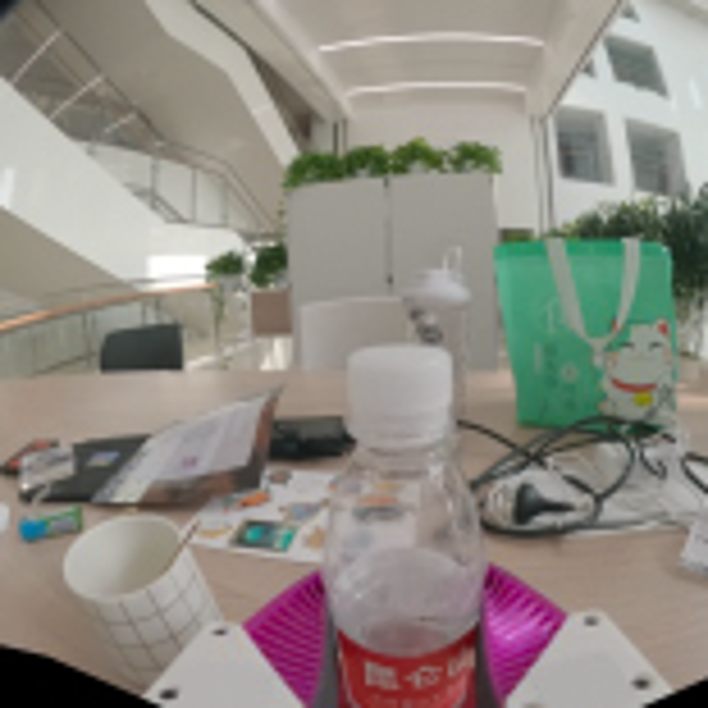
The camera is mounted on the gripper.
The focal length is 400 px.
[request] What's the depth of the green bag near column 586, row 331 in this frame? Report lengths in meters. Number only.
[reply] 0.44
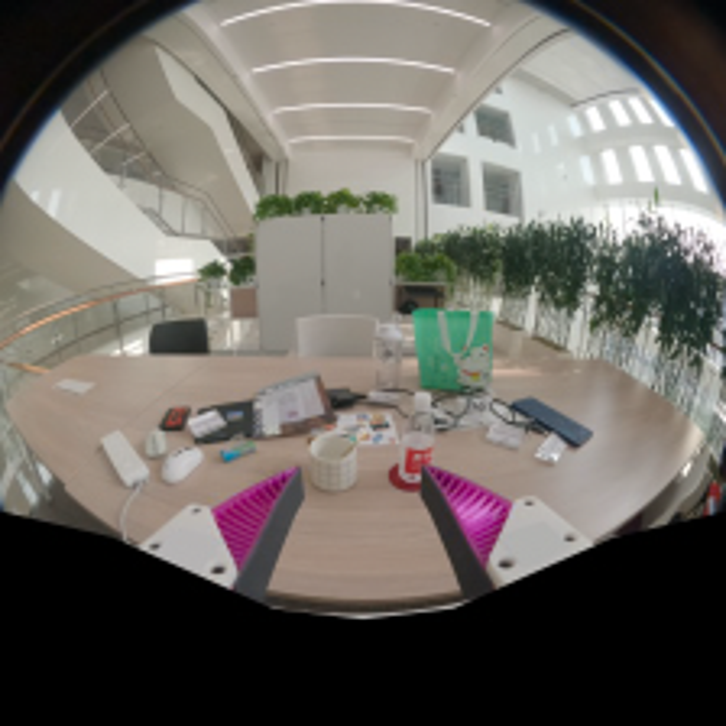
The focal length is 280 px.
[request] What's the depth of the table near column 358, row 536 in this frame? Report lengths in meters. Number only.
[reply] 0.38
